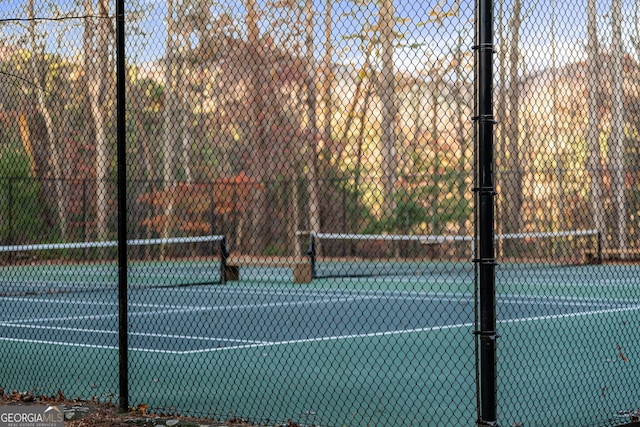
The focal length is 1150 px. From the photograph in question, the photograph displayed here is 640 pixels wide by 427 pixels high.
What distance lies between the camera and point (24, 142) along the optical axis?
116 ft

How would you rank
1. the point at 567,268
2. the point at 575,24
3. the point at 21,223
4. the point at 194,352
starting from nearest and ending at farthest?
the point at 575,24 → the point at 194,352 → the point at 567,268 → the point at 21,223

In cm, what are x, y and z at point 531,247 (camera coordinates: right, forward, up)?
(488, 2662, -78)

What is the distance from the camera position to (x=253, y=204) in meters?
32.3

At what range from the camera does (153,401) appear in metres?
8.16

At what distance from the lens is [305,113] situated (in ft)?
112

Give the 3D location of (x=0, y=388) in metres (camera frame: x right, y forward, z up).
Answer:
(-2.30, 8.30, -1.26)

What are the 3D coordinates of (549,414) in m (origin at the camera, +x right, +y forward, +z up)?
(1.48, 7.46, -1.30)

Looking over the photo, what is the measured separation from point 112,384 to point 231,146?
28321 millimetres

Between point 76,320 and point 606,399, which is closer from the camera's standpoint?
point 606,399

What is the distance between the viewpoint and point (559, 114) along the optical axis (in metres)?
33.9

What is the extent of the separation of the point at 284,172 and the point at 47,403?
27.4 metres

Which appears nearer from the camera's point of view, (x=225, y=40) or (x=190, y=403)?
(x=190, y=403)

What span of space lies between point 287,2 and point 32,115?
1031 cm

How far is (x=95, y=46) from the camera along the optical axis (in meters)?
33.7

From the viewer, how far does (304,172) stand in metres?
35.0

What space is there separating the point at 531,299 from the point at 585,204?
1009 cm

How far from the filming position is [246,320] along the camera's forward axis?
48.8ft

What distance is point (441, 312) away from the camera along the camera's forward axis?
51.6 feet

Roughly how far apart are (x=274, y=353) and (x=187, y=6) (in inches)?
900

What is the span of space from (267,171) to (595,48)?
21.4 m

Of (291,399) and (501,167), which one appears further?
(501,167)

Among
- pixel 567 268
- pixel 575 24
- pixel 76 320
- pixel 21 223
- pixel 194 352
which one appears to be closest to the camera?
pixel 575 24
